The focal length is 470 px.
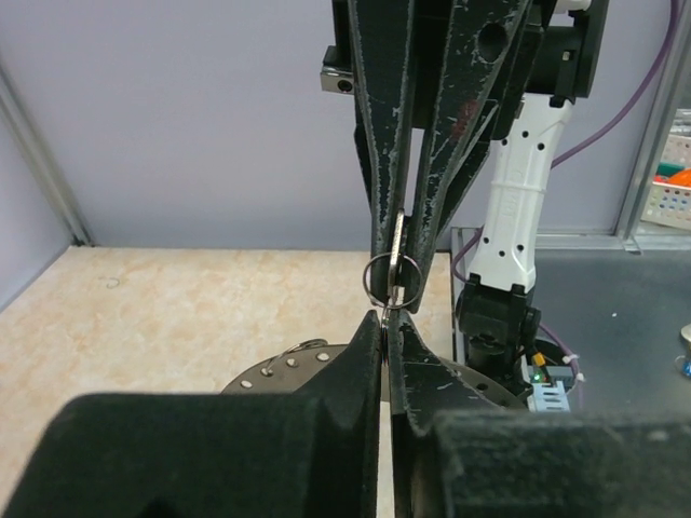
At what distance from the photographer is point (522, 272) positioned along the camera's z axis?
45.8 centimetres

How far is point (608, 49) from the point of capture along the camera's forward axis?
0.61 meters

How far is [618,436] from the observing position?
36 millimetres

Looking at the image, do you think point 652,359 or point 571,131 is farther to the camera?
point 571,131

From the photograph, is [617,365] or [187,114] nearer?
[617,365]

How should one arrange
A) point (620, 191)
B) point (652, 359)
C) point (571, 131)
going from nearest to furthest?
point (652, 359) → point (571, 131) → point (620, 191)

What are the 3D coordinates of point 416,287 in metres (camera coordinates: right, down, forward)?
(0.022, 0.009, 0.139)

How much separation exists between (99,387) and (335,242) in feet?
1.44

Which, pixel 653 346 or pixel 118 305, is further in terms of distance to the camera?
pixel 118 305

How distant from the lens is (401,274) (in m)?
0.14

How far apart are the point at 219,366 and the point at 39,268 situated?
47.1cm

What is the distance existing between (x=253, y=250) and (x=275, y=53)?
0.33 meters

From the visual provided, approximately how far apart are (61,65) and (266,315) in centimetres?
50.7

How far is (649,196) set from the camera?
76.4 cm

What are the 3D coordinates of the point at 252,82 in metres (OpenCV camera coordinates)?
(-0.141, -0.270, 0.728)

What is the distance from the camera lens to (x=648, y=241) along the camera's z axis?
740mm

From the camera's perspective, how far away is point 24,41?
0.75 m

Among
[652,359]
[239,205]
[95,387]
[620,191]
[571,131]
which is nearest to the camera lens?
[652,359]

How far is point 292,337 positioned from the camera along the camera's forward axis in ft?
2.19

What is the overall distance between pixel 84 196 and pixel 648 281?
990mm

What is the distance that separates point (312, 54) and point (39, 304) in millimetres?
583

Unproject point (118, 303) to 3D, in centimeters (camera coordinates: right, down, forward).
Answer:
(-35.6, 7.1, 76.7)

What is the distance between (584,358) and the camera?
1.883ft
